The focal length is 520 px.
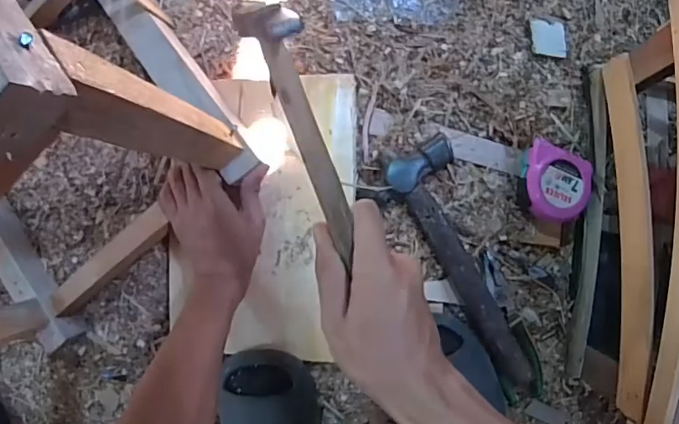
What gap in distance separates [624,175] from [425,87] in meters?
0.23

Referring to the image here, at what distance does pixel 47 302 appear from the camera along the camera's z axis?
508mm

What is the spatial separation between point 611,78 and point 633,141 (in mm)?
86

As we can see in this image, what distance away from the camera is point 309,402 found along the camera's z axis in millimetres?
503

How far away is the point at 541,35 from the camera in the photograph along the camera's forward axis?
545 mm

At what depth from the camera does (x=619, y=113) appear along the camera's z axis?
0.47 meters

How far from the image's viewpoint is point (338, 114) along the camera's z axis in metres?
0.50

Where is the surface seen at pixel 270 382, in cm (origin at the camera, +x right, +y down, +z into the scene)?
(-6.8, 17.2, 49.8)

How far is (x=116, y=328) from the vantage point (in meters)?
0.54

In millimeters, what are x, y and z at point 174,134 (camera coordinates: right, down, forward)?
(-106, -50, 319)

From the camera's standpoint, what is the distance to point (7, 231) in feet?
1.70

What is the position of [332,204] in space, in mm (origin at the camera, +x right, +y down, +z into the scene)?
(-4, -4, 287)

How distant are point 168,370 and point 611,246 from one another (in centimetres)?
47.4

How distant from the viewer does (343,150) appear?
1.640ft

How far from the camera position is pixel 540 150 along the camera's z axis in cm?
50.7

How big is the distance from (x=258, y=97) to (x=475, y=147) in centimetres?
23.6
